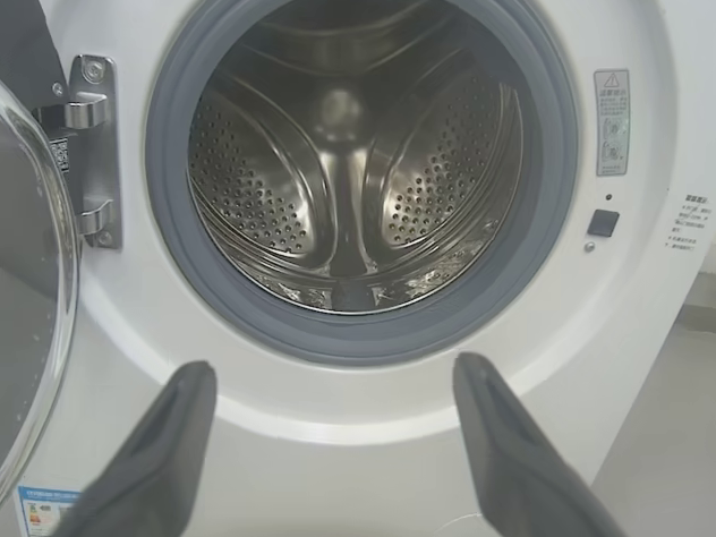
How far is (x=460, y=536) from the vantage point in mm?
590

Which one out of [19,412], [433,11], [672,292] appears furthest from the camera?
[672,292]

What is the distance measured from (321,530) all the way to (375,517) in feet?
0.185

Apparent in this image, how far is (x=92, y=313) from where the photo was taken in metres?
0.421

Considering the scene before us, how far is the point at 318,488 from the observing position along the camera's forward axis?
534mm

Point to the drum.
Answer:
(350, 150)

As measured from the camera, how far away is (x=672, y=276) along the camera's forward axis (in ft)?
1.513

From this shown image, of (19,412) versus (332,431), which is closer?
(19,412)

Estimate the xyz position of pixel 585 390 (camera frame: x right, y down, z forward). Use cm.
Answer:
(20.2, 10.9, 50.7)

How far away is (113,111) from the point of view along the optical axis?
0.366 metres

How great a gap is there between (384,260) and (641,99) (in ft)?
0.738

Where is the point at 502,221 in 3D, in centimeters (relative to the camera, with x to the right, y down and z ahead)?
(11.4, -3.7, 45.1)

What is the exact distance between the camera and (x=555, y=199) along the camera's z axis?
43.6 centimetres

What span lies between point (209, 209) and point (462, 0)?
0.226m

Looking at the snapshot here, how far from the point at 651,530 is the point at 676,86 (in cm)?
62.2

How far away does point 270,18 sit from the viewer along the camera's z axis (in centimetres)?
36.0

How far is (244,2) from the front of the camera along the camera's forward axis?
1.136 feet

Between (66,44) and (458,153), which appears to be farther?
(458,153)
